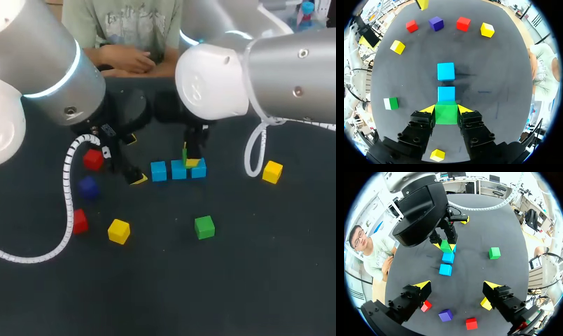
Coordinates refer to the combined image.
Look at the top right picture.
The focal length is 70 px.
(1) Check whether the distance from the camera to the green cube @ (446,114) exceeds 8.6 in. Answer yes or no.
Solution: no
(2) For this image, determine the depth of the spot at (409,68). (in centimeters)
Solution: 16.1 cm
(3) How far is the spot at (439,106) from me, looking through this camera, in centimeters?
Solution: 9.0 cm
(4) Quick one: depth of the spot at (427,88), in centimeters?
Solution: 15.3 cm
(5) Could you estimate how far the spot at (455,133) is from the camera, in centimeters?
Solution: 13.8 cm
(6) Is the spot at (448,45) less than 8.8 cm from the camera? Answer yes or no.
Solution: no
